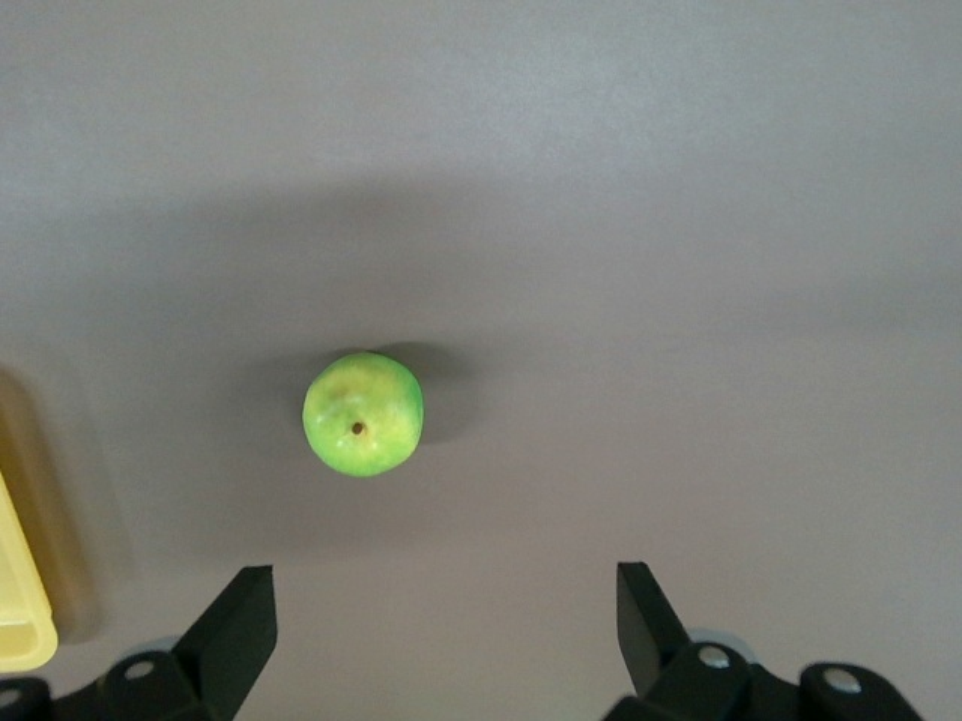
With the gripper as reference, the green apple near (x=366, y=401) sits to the left.
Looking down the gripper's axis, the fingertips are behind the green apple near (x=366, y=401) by 8 in.
